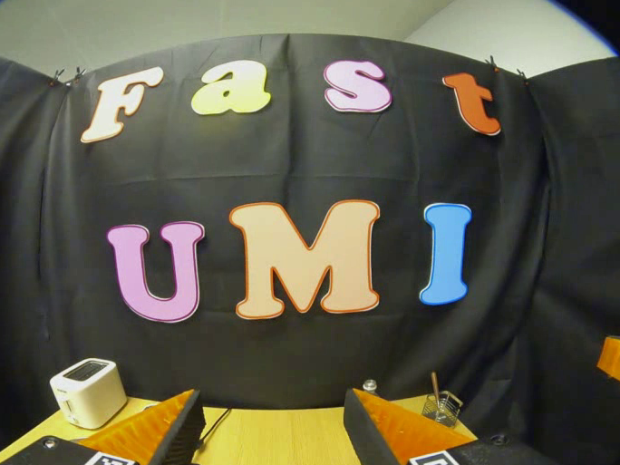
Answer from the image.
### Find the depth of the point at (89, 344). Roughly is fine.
49 centimeters

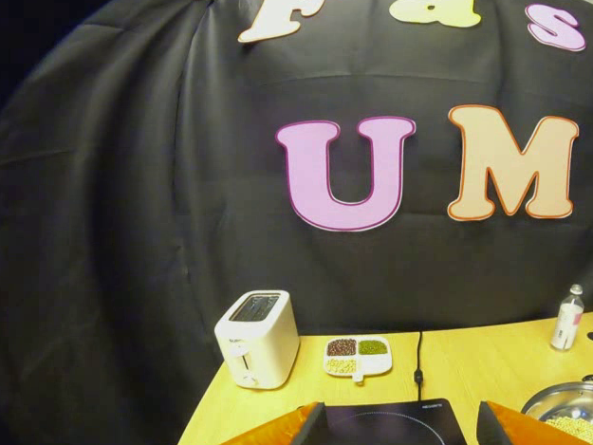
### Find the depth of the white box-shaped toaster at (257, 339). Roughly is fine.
52 centimeters

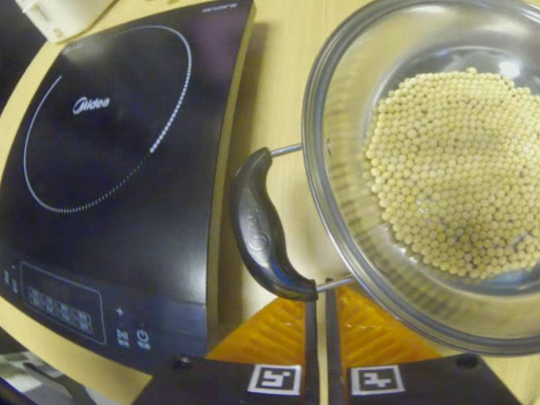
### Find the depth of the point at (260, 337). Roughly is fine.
10 centimeters

